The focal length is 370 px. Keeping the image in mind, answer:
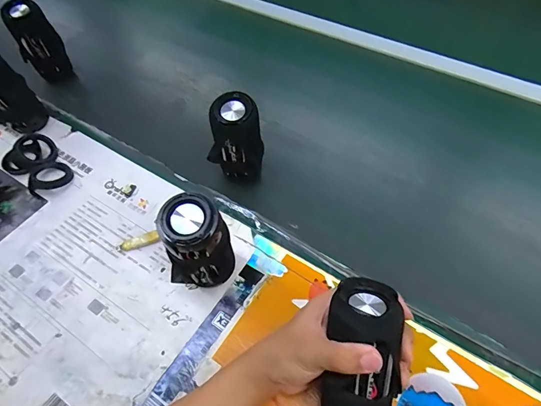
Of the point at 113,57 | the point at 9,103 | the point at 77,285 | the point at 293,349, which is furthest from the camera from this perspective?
the point at 113,57

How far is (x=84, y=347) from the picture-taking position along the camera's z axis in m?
0.44

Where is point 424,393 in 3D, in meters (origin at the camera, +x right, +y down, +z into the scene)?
(0.170, 0.210, 0.402)

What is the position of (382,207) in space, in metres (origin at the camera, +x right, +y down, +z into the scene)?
(0.200, 0.008, 0.653)

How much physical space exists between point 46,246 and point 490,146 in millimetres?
1065

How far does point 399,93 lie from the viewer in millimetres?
1095

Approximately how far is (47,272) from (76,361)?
0.447ft

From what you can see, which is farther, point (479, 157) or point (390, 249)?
point (479, 157)

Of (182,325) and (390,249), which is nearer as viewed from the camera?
(182,325)

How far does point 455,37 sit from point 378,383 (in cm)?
105.4

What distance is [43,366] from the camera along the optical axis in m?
0.43

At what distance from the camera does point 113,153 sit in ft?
1.99

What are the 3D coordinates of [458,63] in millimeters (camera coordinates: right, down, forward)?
(432, -322, 840)

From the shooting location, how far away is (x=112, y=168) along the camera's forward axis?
59.2 cm

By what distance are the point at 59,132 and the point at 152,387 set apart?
0.47 metres

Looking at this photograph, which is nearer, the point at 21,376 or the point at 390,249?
the point at 21,376

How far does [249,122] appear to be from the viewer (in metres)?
0.49

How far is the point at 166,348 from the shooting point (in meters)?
0.44

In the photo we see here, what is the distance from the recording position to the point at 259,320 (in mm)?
451

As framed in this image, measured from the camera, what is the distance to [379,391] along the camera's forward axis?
0.33 metres

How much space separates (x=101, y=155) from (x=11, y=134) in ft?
0.70

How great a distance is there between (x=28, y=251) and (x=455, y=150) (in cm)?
109.4

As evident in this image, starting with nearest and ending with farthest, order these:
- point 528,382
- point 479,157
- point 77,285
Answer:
1. point 528,382
2. point 77,285
3. point 479,157
